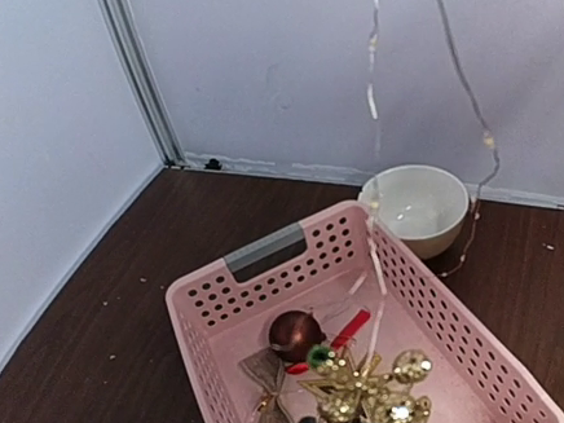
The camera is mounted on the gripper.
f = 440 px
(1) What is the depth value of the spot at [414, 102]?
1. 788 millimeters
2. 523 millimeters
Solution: 2
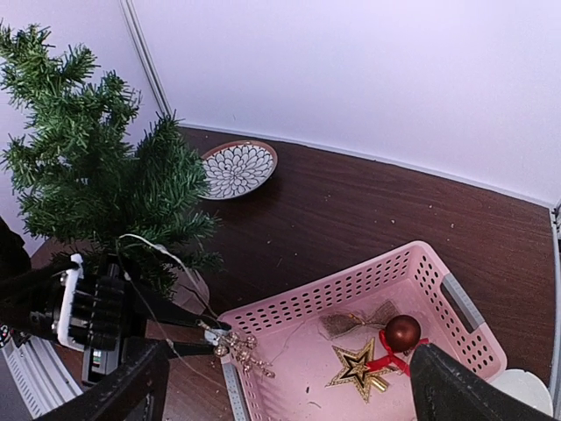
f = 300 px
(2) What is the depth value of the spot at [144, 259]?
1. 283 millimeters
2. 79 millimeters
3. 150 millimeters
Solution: 1
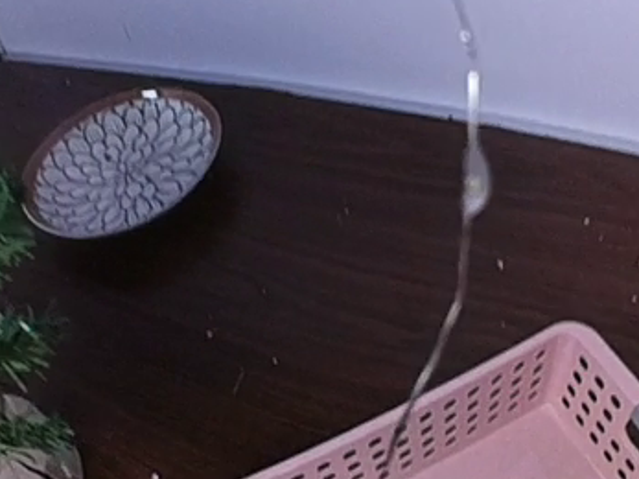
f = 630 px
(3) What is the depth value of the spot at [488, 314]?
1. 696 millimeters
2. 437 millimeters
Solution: 2
